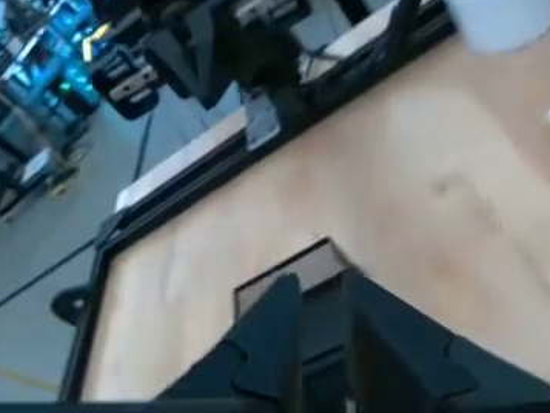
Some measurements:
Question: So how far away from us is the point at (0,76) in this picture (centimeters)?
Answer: ~383 cm

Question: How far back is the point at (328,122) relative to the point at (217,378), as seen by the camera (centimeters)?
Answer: ~56 cm

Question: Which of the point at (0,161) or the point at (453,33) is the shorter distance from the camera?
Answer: the point at (453,33)

